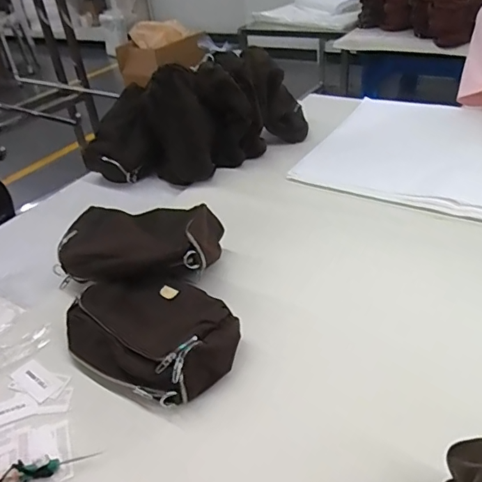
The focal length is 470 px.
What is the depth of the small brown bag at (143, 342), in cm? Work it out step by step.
Opposite edges: (66, 336), (240, 336)
Actual span ~ 25.5 cm
Span in pixels = 240 - 66 = 174 px
Distance from the camera = focal length * actual span / span in pixels = 470 * 25.5 / 174 = 68.9 cm
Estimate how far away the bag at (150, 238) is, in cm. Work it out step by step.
Opposite edges: (57, 245), (221, 240)
Actual span ~ 28.1 cm
Span in pixels = sqrt((221 - 57)**2 + (245 - 240)**2) = 164 px
Distance from the camera = focal length * actual span / span in pixels = 470 * 28.1 / 164 = 80.5 cm
